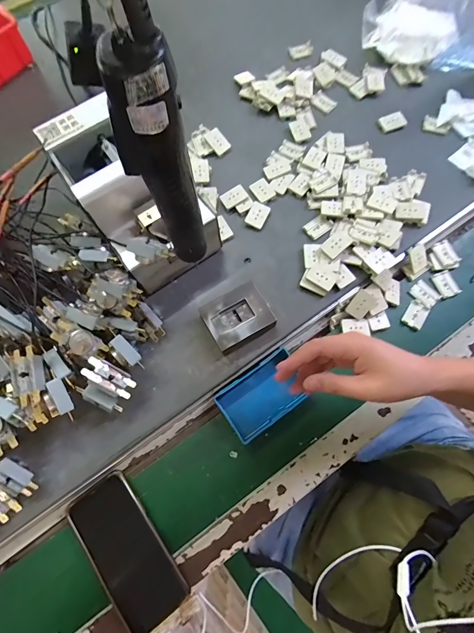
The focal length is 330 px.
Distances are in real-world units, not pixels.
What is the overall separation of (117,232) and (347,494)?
45.6 centimetres

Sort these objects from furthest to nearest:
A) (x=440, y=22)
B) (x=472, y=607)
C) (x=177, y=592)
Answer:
(x=440, y=22)
(x=177, y=592)
(x=472, y=607)

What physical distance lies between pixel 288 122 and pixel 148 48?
1.370 feet

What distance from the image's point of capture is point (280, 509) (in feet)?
1.296

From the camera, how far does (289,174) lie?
49.1 centimetres

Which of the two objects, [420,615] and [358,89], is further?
[358,89]

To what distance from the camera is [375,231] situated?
1.455 feet

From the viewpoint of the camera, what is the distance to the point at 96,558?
371mm

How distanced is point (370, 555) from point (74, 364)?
391mm

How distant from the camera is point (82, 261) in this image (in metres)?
0.384

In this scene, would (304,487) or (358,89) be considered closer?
(304,487)

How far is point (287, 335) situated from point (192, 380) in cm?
13.8

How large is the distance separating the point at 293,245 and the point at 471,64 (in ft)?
1.385

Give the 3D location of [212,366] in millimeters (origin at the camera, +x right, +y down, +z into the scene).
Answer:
(-31, 64, 419)

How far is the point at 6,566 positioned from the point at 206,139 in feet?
2.092

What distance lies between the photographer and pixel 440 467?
1.288 feet

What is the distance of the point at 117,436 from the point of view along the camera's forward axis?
40.3 centimetres

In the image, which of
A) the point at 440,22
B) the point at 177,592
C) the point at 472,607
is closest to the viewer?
the point at 472,607

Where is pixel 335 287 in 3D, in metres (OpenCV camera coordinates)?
(0.132, -0.039, 0.438)

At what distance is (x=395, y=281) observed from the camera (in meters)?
0.464

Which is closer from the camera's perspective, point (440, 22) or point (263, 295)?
point (263, 295)

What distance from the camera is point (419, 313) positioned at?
1.517ft

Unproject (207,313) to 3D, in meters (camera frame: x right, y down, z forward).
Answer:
(-0.038, -0.003, 0.419)
